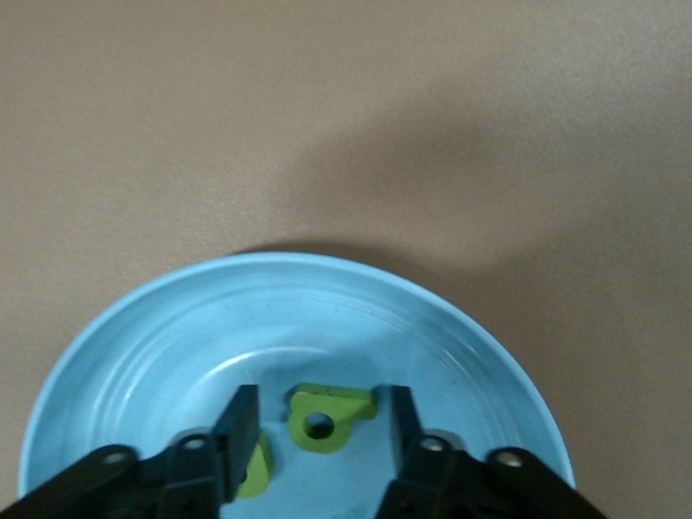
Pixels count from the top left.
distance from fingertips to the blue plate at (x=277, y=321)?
About 4.4 cm straight-line.
